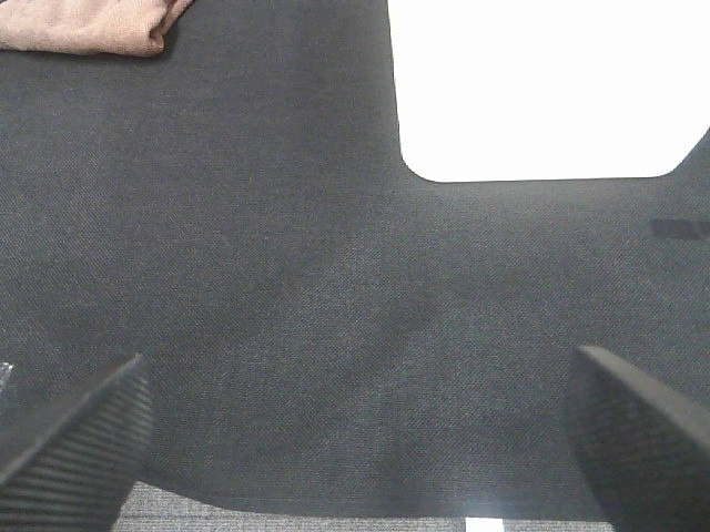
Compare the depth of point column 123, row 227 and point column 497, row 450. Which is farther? Point column 123, row 227
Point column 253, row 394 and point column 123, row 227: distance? 6.3 inches
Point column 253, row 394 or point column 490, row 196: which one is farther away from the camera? Point column 490, row 196
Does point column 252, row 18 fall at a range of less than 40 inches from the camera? Yes
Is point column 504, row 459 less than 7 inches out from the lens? No
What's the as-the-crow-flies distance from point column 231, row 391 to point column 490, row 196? 9.1 inches
